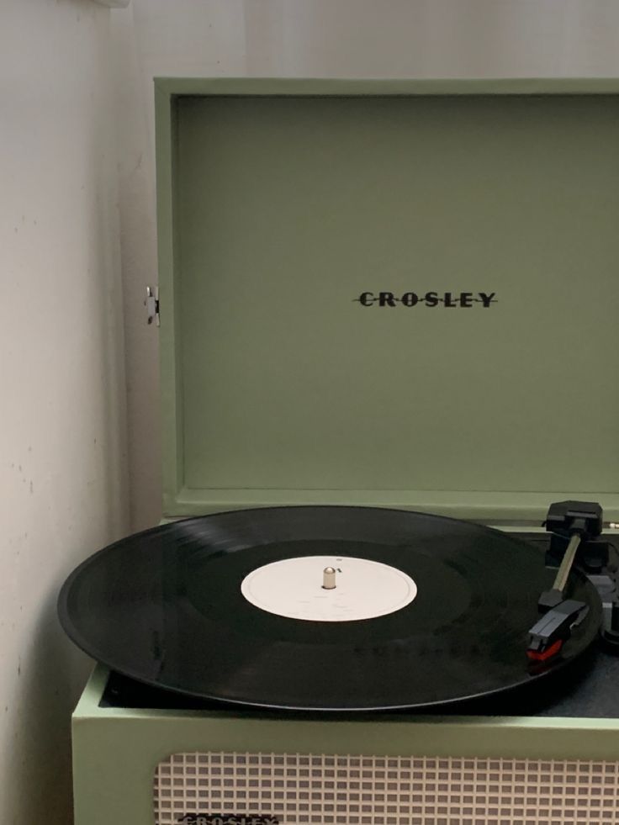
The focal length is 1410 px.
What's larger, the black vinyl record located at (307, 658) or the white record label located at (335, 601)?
Regardless of how they appear in the image, the bigger of the black vinyl record located at (307, 658) and the white record label located at (335, 601) is the black vinyl record.
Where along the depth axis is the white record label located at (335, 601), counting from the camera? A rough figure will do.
The white record label located at (335, 601) lies at roughly 80cm from the camera.
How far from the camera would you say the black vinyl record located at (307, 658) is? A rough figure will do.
The distance from the camera to the black vinyl record located at (307, 658) is 73cm.
